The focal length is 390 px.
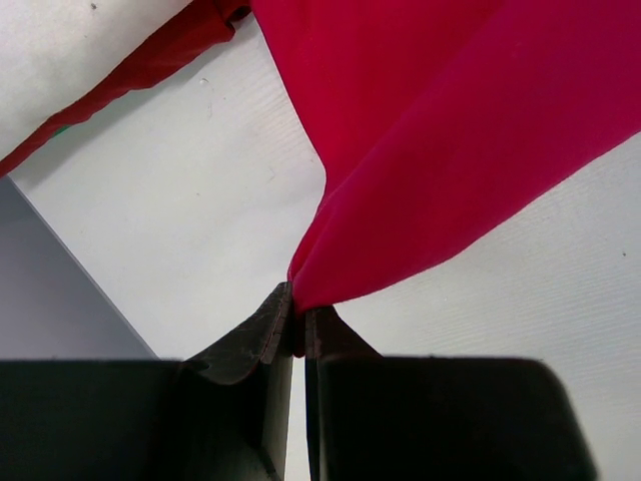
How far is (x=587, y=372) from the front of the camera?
241 millimetres

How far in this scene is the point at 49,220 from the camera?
318 mm

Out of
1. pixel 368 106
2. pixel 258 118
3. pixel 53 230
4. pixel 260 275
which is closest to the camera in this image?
pixel 368 106

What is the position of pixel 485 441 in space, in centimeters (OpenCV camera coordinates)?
(1.3, 1.5, 3.0)

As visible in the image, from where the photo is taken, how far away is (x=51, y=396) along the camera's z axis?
1.26 inches

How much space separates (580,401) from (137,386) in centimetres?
30.0

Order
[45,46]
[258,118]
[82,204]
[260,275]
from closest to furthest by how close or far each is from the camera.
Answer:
1. [45,46]
2. [258,118]
3. [260,275]
4. [82,204]

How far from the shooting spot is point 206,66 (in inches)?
8.89

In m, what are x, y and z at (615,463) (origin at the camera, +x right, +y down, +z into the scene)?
(0.204, 0.147, 0.264)

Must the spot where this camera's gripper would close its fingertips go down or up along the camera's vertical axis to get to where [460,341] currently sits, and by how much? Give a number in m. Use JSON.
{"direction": "down", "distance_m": 0.045}

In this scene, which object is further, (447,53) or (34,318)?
(34,318)

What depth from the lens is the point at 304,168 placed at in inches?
9.29

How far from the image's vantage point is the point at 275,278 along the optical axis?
0.278 meters

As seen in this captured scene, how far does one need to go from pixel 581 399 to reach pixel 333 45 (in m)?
0.263

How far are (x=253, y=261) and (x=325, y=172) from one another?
0.085 m

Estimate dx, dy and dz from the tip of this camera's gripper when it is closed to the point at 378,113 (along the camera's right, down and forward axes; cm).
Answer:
(3.7, -8.5, 5.0)

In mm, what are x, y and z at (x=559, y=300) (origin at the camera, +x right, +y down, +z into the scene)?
(142, 31, 226)

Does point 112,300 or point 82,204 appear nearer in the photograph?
point 82,204

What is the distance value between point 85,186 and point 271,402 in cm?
28.8

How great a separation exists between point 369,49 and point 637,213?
158mm

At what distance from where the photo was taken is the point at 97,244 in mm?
314

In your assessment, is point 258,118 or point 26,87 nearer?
point 26,87

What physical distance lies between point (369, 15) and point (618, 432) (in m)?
0.295

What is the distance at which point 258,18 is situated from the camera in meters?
0.195

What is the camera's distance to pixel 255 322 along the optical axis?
102 mm

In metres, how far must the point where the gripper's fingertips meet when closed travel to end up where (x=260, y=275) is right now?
0.135

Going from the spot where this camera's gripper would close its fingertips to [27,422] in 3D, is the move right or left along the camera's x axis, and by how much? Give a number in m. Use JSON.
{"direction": "left", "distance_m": 0.018}
